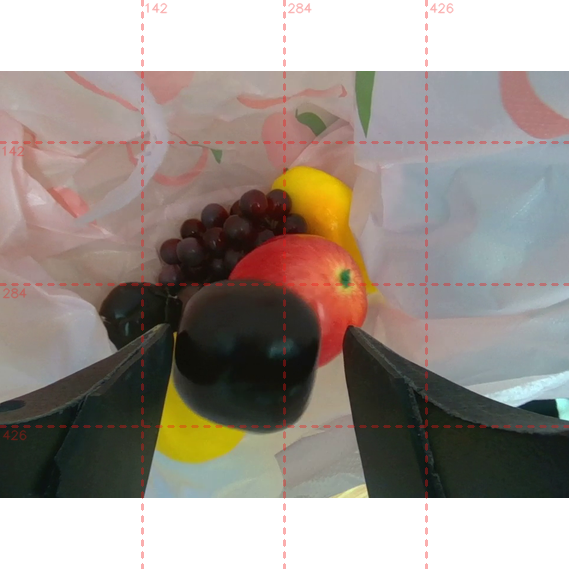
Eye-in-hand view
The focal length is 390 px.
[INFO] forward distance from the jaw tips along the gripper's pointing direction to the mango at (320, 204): 145 mm.
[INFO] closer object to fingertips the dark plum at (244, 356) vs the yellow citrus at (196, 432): The dark plum.
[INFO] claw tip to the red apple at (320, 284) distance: 69 mm.
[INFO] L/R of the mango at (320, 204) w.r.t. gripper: Right.
